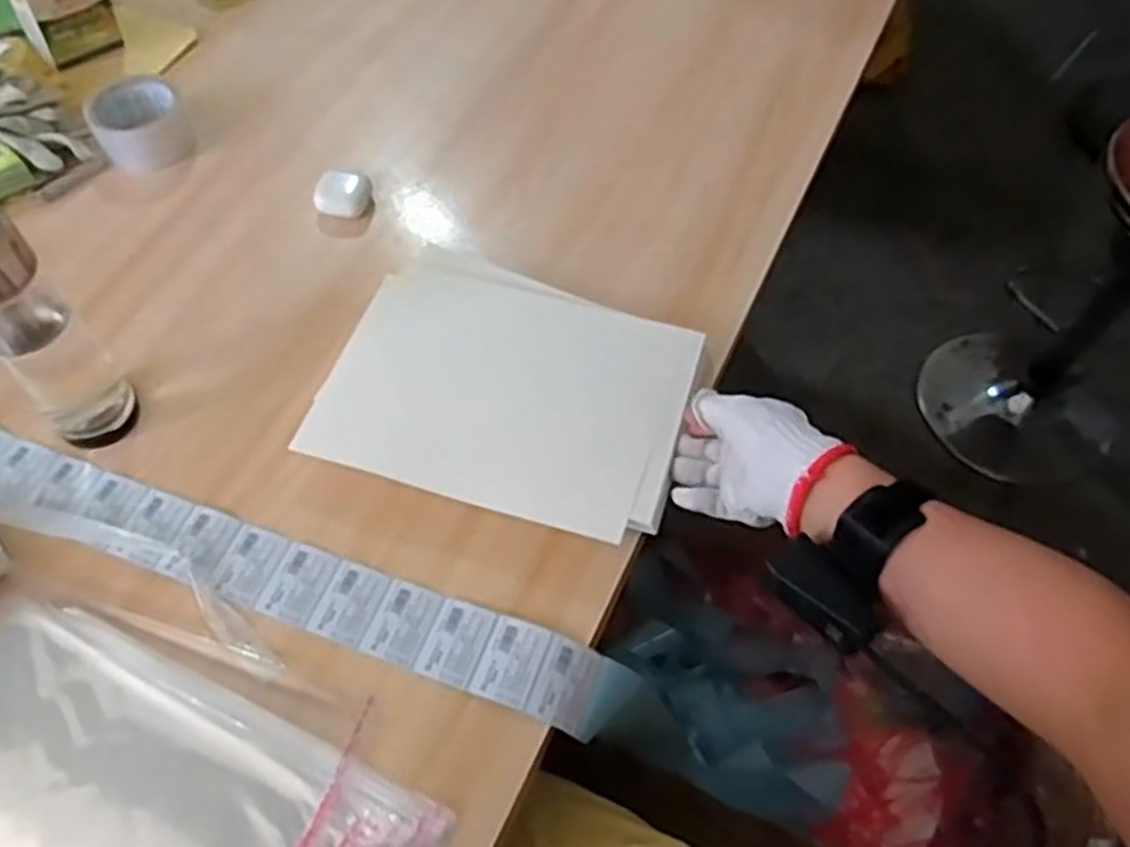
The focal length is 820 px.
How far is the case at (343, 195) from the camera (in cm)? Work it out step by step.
Edge pixels: (312, 195), (372, 195)
Physical span: about 5.7 cm
Apparent span = 372 - 312 = 60 px
Distance = focal length * physical span / apparent span = 820 * 5.7 / 60 = 77.9 cm
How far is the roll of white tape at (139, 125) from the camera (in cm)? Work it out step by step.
Edge pixels: (122, 79), (159, 171)
Physical span: about 9.6 cm
Apparent span = sqrt((159 - 122)^2 + (171 - 79)^2) = 99 px
Distance = focal length * physical span / apparent span = 820 * 9.6 / 99 = 79.5 cm
